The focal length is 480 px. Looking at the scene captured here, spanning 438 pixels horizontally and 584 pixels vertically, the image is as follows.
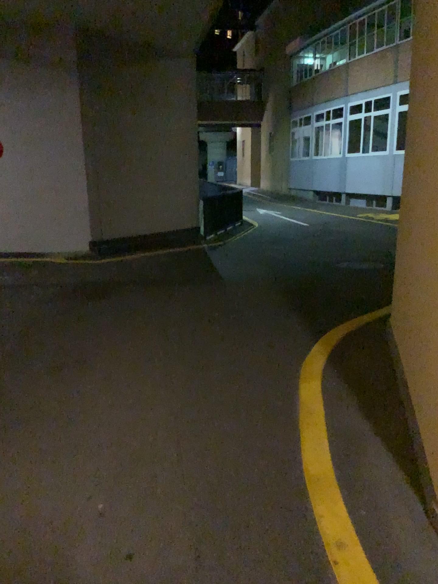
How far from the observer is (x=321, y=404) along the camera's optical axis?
310 centimetres

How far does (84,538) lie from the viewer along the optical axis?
2008mm

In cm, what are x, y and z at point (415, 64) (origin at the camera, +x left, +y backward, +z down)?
(-129, -316, -145)

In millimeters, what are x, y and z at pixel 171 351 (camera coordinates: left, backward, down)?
(393, -4047, 550)

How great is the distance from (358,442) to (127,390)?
61.2 inches

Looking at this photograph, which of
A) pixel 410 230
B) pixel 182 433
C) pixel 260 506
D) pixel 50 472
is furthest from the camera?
pixel 410 230

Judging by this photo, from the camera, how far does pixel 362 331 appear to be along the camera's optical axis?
14.7 feet

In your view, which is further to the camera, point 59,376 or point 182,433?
point 59,376

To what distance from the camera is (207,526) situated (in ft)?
6.78

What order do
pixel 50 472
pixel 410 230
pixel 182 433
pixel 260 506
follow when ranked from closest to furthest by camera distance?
pixel 260 506
pixel 50 472
pixel 182 433
pixel 410 230

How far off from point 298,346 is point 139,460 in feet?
6.47

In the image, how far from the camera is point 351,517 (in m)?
2.10

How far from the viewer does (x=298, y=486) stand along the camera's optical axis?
232cm

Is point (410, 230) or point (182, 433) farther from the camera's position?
point (410, 230)

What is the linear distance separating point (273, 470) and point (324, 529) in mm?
445

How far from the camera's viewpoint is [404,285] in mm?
3566

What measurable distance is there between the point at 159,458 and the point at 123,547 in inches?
24.1

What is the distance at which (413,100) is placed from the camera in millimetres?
3256

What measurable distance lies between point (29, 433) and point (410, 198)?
2959 millimetres

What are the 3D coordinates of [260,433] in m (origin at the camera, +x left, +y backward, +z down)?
(-0.24, -2.79, 0.85)

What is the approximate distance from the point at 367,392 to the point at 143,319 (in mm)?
2422

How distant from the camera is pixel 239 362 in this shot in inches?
150

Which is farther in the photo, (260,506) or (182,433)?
(182,433)
